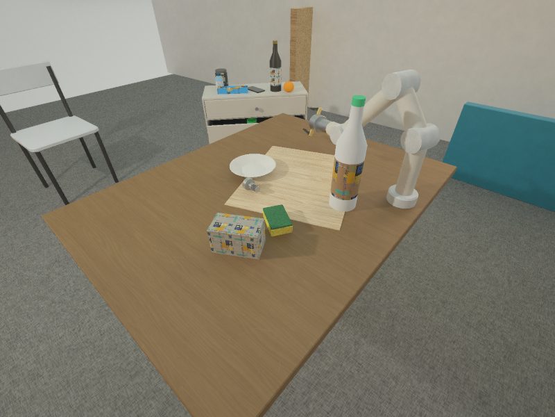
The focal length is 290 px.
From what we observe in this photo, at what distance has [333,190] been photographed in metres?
0.796

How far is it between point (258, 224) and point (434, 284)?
1301 mm

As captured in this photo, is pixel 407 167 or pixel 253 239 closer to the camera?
pixel 253 239

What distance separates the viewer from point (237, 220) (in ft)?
2.236

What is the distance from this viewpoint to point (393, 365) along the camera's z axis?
123.2cm

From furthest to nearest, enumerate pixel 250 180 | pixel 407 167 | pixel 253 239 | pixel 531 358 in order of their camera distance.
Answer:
pixel 531 358 > pixel 250 180 > pixel 407 167 > pixel 253 239

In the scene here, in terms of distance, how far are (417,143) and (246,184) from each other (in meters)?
0.474

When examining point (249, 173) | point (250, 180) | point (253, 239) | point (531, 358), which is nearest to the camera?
point (253, 239)

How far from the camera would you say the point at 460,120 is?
2132mm

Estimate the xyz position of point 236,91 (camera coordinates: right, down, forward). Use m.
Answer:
(-0.272, -0.783, 1.954)

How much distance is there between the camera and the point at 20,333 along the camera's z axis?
1366 millimetres

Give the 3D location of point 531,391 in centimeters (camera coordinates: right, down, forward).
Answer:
(100.0, 72.1, 115.0)

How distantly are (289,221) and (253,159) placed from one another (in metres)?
0.374

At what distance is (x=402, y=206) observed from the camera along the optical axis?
0.817 meters

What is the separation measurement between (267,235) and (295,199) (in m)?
0.170

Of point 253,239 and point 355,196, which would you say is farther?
point 355,196

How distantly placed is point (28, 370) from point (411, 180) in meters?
1.668

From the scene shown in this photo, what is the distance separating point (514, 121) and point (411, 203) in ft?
5.655

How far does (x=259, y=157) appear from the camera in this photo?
1.031 m

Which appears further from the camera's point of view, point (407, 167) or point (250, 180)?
point (250, 180)

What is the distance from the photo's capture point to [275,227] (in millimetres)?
723

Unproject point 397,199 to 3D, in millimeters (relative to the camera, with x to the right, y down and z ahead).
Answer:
(334, -26, 810)

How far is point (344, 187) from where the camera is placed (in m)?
0.766
